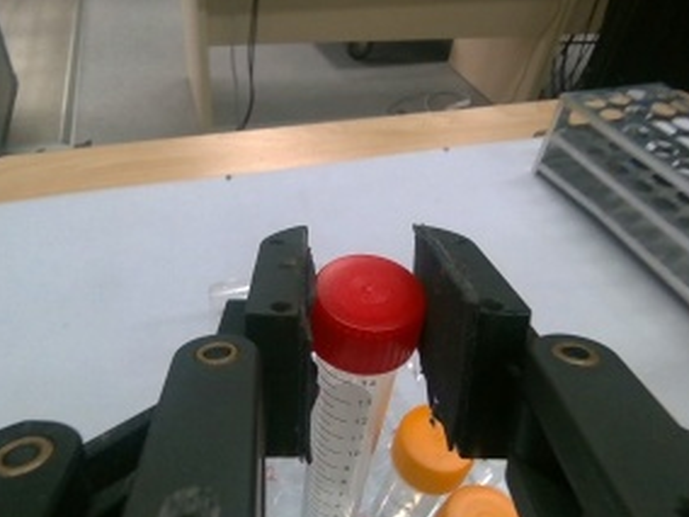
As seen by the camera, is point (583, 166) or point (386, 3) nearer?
point (583, 166)

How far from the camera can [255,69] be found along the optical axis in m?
2.124

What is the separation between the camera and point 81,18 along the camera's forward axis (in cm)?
245.5

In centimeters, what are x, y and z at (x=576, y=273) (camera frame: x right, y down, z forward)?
(16.1, 1.0, 37.8)

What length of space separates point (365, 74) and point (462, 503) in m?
2.245

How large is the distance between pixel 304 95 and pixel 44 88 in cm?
97.4

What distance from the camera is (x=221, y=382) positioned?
6.5cm

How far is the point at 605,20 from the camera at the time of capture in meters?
1.446

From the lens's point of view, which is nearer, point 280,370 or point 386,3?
point 280,370

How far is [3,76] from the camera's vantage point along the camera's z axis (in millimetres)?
1564

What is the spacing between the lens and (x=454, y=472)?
13.1 cm

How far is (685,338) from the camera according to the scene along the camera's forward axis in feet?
1.130

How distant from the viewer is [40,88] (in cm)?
188.1

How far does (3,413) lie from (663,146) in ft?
1.432

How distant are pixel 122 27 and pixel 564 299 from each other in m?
2.613

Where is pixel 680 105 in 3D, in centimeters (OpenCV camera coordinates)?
(26.0, -11.9, 42.7)

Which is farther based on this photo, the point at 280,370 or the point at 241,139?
the point at 241,139

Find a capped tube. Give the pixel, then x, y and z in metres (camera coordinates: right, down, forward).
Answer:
(352, 375), at (0.001, 0.021, 0.097)
